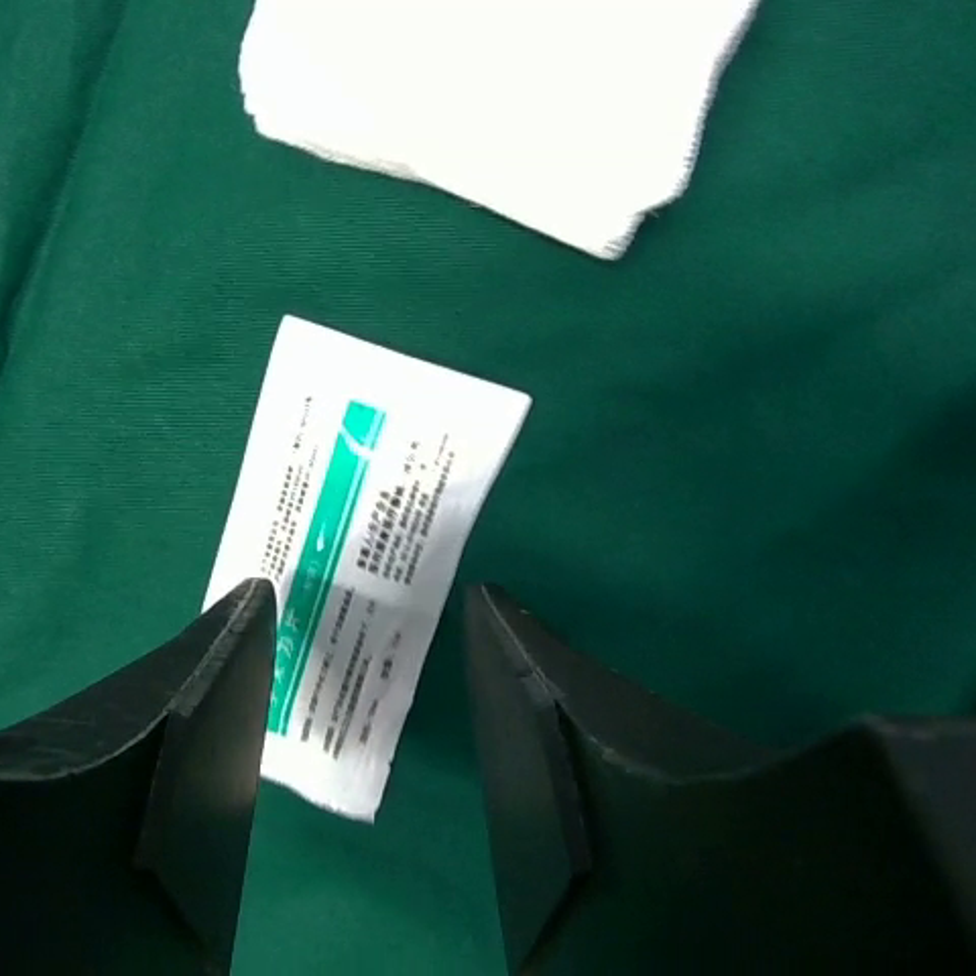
Would moving the gripper 0.8 inches in its pointing direction leave it still before the white gauze wad at column 497, row 92? Answer: yes
From the fingertips, how far forward (along the gripper axis) is the small white-green packet at column 385, row 529? Reply in plain English. Answer: In the gripper's forward direction, the gap from the tips to the small white-green packet at column 385, row 529 measures 0.5 inches.
Tell me the sideways offset of the white gauze wad at column 497, row 92 relative to the end effector. Reply in plain English. Answer: To line the gripper up with the white gauze wad at column 497, row 92, it needs to move 0.9 inches right.
Determine the left-right offset of the small white-green packet at column 385, row 529 from the fingertips. Reply in plain English. Answer: Measured left/right from the fingertips, the small white-green packet at column 385, row 529 sits 0.2 inches right.
